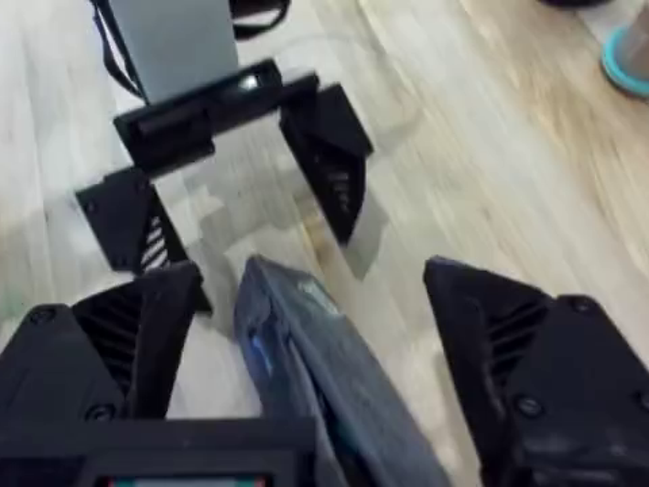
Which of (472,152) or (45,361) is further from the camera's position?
(472,152)

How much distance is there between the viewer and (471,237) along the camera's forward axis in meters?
0.410

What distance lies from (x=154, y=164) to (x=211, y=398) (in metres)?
0.195

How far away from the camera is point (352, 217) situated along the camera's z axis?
1.072 feet

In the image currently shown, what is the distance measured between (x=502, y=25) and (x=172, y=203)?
0.363m

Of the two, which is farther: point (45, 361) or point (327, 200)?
point (327, 200)

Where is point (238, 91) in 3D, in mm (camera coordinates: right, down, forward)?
(-49, -87, 278)

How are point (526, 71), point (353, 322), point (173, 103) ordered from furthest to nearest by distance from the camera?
1. point (526, 71)
2. point (353, 322)
3. point (173, 103)

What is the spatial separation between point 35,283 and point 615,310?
483mm

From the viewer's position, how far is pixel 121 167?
0.477 m

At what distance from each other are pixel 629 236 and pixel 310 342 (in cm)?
27.4

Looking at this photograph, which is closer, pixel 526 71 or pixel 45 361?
pixel 45 361

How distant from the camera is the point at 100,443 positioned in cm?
9.8

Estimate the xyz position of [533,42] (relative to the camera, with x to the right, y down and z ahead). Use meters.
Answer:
(0.199, -0.192, 0.475)

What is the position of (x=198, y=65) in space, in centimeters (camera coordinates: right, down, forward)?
(-6.9, -9.7, 26.6)

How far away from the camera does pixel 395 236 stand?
418 mm

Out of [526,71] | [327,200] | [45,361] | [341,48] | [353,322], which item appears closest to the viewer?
[45,361]

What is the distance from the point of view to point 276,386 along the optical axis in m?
0.322

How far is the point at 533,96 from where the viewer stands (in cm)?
45.3

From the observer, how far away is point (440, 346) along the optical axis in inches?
15.00

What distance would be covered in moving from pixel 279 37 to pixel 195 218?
8.55 inches

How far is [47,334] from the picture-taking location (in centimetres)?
13.2

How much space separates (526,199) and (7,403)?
15.59 inches
